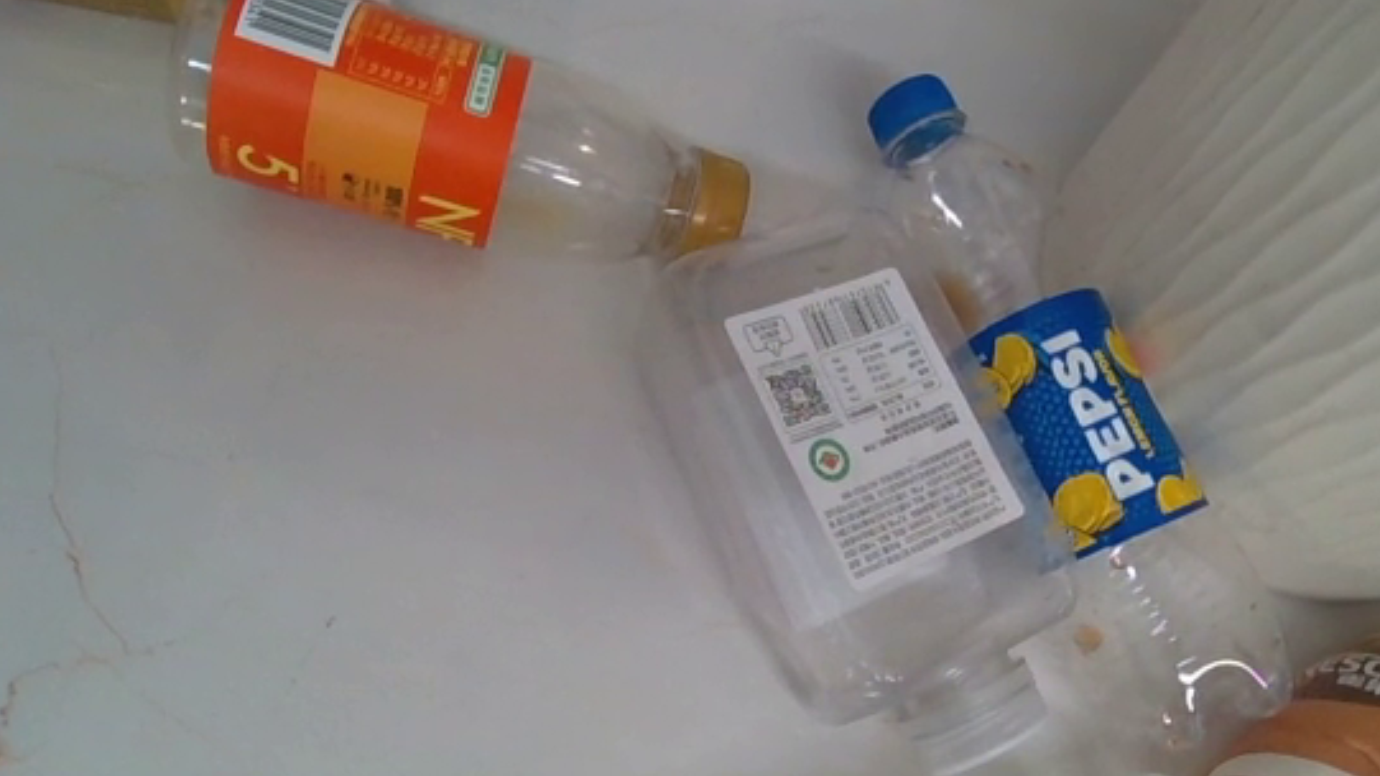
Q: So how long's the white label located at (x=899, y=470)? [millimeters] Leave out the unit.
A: 82
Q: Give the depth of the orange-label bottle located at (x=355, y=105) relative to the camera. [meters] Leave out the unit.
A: 0.262
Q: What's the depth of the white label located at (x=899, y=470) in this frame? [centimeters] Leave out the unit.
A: 28.2
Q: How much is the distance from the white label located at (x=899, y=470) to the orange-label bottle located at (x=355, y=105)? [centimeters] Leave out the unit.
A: 17.5
